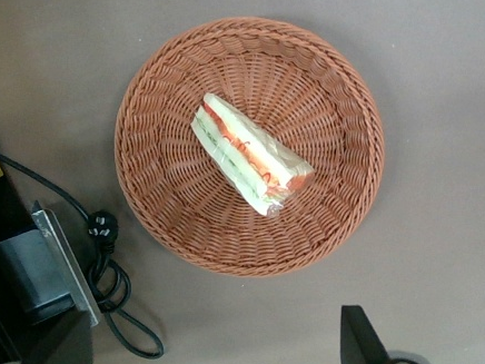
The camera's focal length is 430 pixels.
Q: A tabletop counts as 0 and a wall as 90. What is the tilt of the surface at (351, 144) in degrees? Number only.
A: 58
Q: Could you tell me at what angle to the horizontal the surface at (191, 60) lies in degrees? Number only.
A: 54
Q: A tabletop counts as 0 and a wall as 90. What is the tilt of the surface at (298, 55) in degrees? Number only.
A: 59
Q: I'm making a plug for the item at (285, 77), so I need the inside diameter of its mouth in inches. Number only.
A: 10.8
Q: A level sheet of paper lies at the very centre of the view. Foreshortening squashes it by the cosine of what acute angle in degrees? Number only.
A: 20
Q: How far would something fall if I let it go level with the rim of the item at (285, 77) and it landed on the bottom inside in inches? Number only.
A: 1.7
